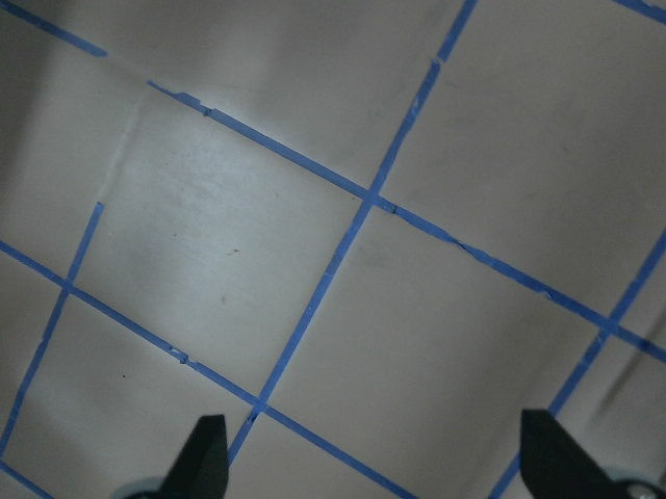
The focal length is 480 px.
(1) Verify: the spot at pixel x=544, y=437 has smaller depth from the camera than the spot at pixel x=134, y=210.
Solution: Yes
(2) Calculate the distance from the spot at pixel x=134, y=210 to the spot at pixel x=476, y=187. Answer in centimeters.
Solution: Roughly 37.1 centimeters
(3) Tell me the distance from the camera to the spot at pixel x=111, y=150. Answer in centimeters.
Solution: Roughly 54.2 centimeters
